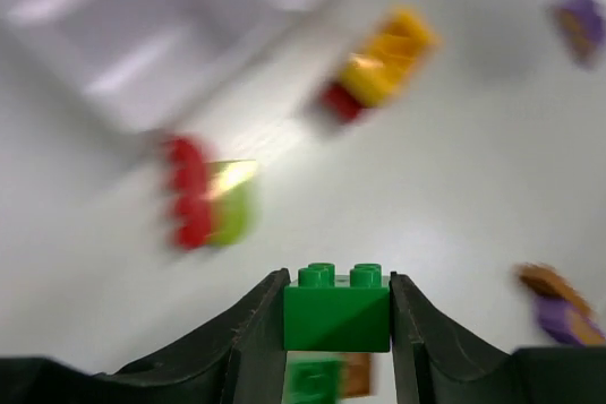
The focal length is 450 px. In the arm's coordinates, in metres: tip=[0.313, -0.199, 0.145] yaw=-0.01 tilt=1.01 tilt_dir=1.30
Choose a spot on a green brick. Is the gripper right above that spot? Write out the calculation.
Green brick: at (335, 315)
Where the gripper would land: (339, 281)
Offset right in the picture: about -0.007 m
Offset up in the picture: about -0.009 m
Picture right, in the arm's axes = (cos(yaw), sin(yaw)) = (cos(-0.01), sin(-0.01)) = (1.000, -0.010)
Picture up, in the arm's axes = (-sin(yaw), cos(yaw)) = (0.010, 1.000)
Move = offset right * picture right + offset up * picture up = -0.007 * (1.000, -0.010) + (-0.009) * (0.010, 1.000) = (-0.007, -0.009) m
New position = tip + move = (0.313, -0.199) + (-0.007, -0.009) = (0.306, -0.208) m
Distance to move = sqrt((-0.007)^2 + (-0.009)^2) = 0.011 m
Lined up (within 0.02 m)? 0.011 < 0.02, so yes
